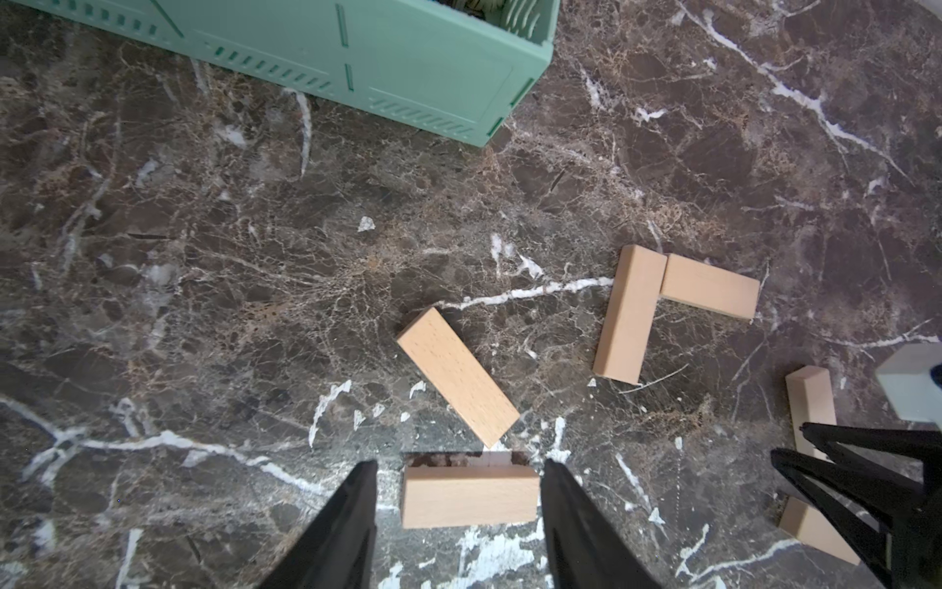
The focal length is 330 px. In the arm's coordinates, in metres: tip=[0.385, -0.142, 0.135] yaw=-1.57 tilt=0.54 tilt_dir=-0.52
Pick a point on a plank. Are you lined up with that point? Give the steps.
Plank: at (430, 342)
Where the gripper would land: (408, 377)
Gap right in the image: about 0.011 m
Gap up in the image: about 0.022 m
Image right, in the arm's axes = (cos(yaw), sin(yaw)) = (cos(-1.57), sin(-1.57)) = (0.001, -1.000)
Image up, in the arm's axes = (-sin(yaw), cos(yaw)) = (1.000, 0.001)
Move = gap right * image right + gap up * image up = 0.011 * (0.001, -1.000) + 0.022 * (1.000, 0.001) = (0.022, -0.011) m
Goal = tip + move = (0.385, -0.142) + (0.022, -0.011) = (0.407, -0.153) m
Length of the move = sqrt(0.022^2 + (-0.011)^2) = 0.025 m
Lined up (within 0.02 m)? 0.025 >= 0.02, so no
